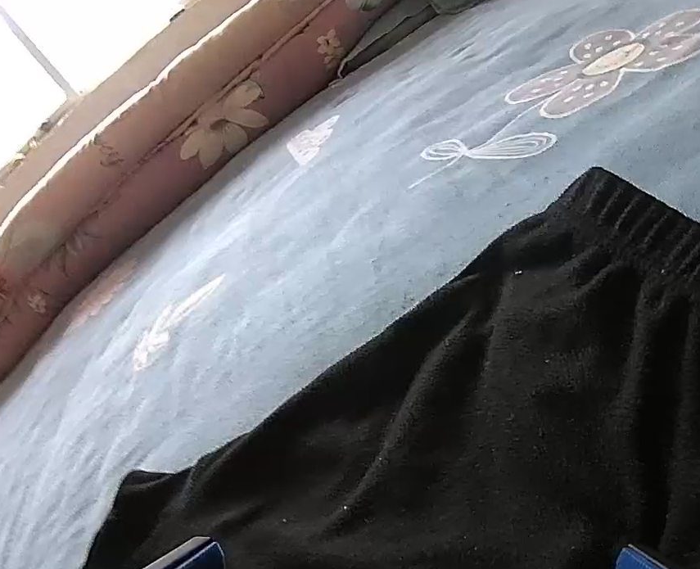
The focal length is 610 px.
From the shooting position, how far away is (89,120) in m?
2.381

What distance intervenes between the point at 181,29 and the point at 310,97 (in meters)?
1.700

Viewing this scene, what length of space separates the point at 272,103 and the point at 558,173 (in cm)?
74.1

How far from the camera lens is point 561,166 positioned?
0.982ft

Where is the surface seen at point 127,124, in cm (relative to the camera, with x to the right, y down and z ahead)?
(-37.8, -28.3, 96.7)

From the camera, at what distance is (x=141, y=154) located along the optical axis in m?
0.979

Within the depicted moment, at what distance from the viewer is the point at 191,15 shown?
231.7cm

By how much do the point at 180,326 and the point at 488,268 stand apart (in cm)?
31.9

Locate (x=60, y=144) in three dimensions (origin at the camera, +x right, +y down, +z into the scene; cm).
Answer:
(-125.0, -64.9, 238.7)

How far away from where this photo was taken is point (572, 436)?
0.159 metres

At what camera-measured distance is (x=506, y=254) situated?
0.232 meters

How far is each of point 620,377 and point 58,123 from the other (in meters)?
2.687

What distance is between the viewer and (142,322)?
585 mm

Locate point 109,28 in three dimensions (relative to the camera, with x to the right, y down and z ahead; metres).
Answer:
(-1.060, -1.156, 2.362)

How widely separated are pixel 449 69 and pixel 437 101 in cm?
8.6

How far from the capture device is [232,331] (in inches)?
15.87

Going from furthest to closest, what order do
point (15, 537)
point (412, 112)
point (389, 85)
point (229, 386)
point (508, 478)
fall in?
1. point (389, 85)
2. point (412, 112)
3. point (15, 537)
4. point (229, 386)
5. point (508, 478)

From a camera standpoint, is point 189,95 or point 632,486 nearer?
point 632,486

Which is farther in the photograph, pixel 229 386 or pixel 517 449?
pixel 229 386

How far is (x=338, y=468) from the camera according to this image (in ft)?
0.717

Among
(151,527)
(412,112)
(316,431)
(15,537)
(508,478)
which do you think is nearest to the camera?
(508,478)

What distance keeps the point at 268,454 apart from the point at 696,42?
34.5cm

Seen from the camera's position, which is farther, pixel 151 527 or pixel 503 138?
pixel 503 138
